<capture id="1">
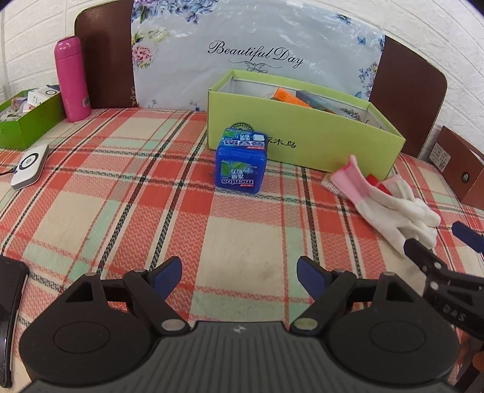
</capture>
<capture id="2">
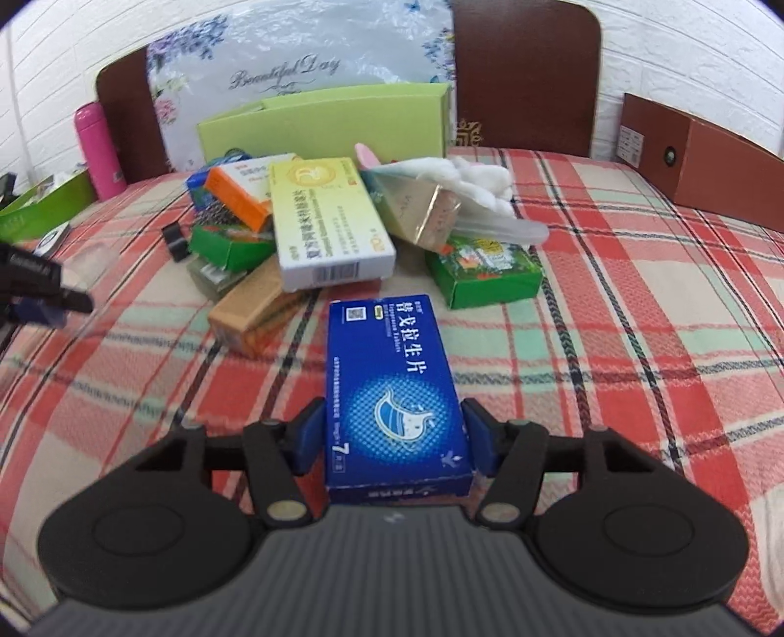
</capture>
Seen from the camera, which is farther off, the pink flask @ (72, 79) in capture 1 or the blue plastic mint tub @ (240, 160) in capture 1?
the pink flask
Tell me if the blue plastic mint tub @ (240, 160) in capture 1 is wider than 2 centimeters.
yes
